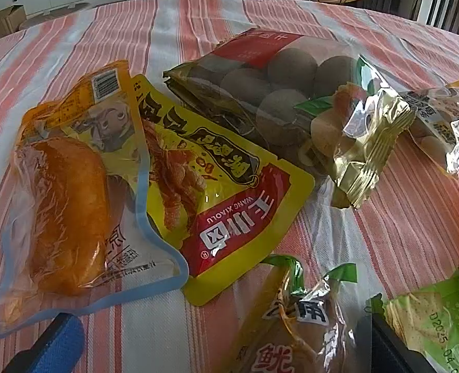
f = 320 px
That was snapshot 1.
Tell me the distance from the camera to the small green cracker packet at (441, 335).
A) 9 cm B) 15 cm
A) 9 cm
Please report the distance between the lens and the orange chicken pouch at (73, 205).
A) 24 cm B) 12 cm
B) 12 cm
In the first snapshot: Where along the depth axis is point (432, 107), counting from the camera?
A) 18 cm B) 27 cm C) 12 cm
A) 18 cm
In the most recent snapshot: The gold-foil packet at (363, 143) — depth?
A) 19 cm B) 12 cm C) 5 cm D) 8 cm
B) 12 cm
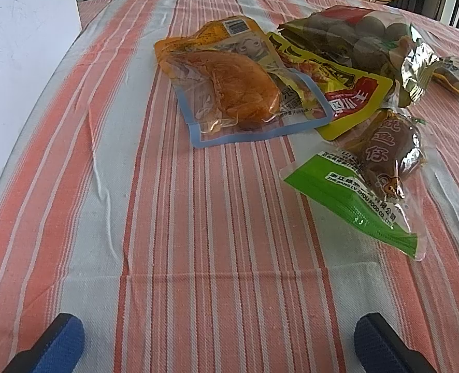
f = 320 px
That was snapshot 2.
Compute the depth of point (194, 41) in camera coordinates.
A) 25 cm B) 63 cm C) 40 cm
A) 25 cm
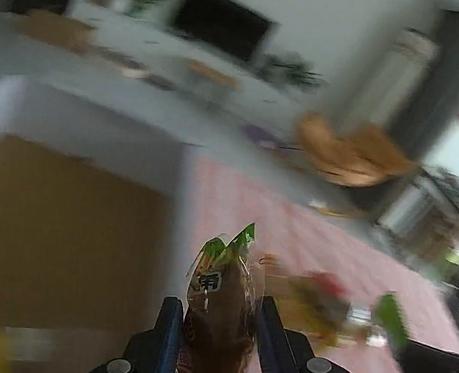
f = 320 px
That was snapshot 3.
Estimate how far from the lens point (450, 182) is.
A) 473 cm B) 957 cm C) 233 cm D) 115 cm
C) 233 cm
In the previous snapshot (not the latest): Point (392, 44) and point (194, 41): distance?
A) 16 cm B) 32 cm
A) 16 cm
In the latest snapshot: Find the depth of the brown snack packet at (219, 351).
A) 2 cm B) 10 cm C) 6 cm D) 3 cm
B) 10 cm
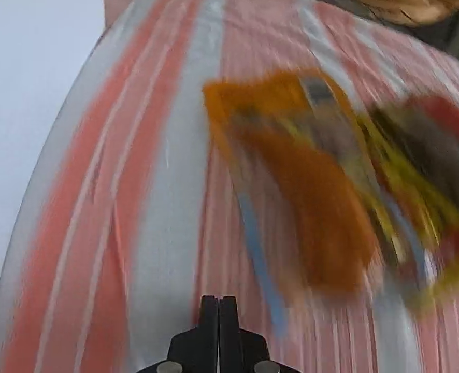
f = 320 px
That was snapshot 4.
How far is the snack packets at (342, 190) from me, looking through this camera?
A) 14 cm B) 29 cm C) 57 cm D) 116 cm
A) 14 cm
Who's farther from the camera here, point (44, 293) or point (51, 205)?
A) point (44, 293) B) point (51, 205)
B) point (51, 205)
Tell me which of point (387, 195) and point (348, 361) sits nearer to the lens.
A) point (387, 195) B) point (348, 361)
B) point (348, 361)
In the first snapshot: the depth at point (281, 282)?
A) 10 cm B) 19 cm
A) 10 cm
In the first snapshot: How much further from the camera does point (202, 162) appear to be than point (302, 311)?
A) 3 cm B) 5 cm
B) 5 cm
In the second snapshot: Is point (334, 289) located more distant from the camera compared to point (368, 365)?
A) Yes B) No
A) Yes
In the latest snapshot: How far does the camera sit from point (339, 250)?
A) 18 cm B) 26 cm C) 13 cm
C) 13 cm
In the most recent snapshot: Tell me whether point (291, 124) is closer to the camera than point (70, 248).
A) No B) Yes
A) No
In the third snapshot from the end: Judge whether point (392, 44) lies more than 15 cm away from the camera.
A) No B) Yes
B) Yes
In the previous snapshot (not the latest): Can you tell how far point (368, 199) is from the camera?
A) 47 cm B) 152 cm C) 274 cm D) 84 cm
C) 274 cm
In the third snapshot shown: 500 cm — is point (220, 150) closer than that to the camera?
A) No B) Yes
B) Yes
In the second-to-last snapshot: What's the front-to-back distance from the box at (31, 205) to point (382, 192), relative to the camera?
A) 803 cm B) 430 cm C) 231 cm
C) 231 cm
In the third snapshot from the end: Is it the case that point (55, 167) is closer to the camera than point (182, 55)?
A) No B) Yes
B) Yes
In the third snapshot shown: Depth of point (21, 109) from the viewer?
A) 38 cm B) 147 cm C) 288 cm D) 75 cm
A) 38 cm
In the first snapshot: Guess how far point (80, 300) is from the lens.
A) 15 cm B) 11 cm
B) 11 cm
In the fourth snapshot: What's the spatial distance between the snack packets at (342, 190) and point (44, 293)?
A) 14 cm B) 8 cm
A) 14 cm
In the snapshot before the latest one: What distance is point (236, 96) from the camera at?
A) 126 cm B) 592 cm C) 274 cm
C) 274 cm
